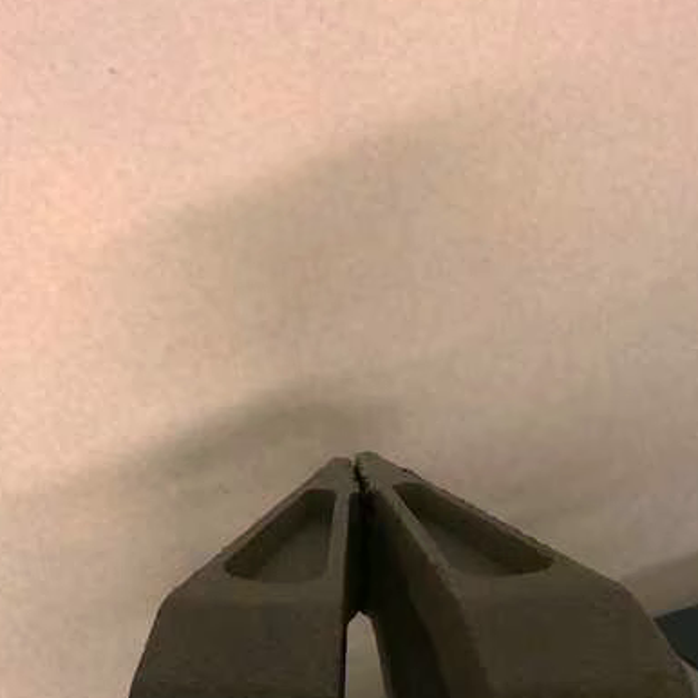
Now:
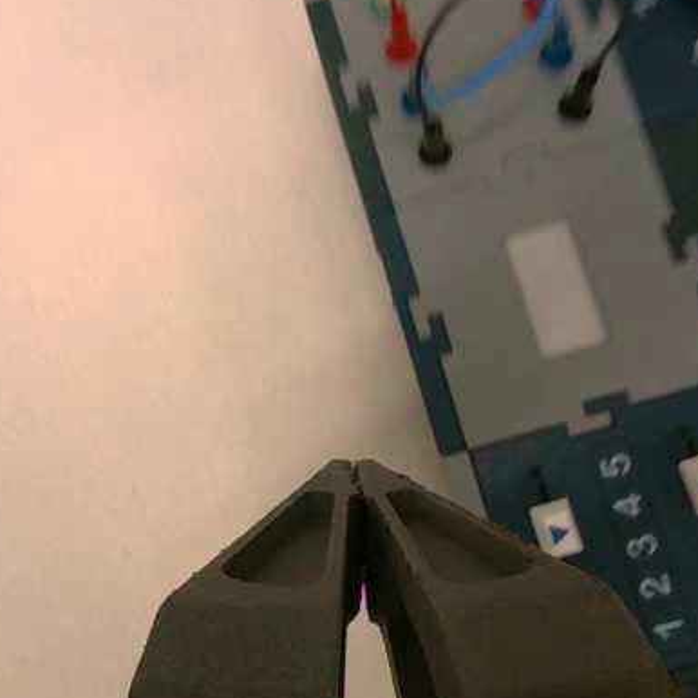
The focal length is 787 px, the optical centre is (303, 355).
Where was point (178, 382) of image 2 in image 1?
[31, 679]
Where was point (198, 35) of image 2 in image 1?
[169, 45]
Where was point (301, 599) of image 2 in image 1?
on the gripper
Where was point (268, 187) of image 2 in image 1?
[253, 354]
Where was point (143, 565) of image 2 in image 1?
out of view
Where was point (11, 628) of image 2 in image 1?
out of view
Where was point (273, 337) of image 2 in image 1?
hidden
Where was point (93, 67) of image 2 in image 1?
out of view
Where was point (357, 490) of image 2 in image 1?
on the gripper
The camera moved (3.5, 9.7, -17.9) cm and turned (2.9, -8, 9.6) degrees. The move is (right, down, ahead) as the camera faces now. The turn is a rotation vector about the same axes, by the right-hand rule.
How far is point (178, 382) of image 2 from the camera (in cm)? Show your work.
In image 1: (31, 679)
Lens distortion: small
Corrected for the turn = (31, 679) rotated by (-2.9, 8, -9.6) degrees = (203, 747)
Parallax in y = 747 − 382 = 365 px
Pixels from centre = 747 − 355 = 392 px
Depth = (focal length × move down − pixels from centre × move ahead) ÷ parallax = (787 × 9.7 − 392 × (-17.9)) ÷ 365 = (7633.9 − (-7016.8)) ÷ 365 = 14650.7 ÷ 365 = 40.1 cm
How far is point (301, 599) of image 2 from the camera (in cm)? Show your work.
In image 1: it moves with the camera, so can't triangulate
Depth ≈ 8.4 cm
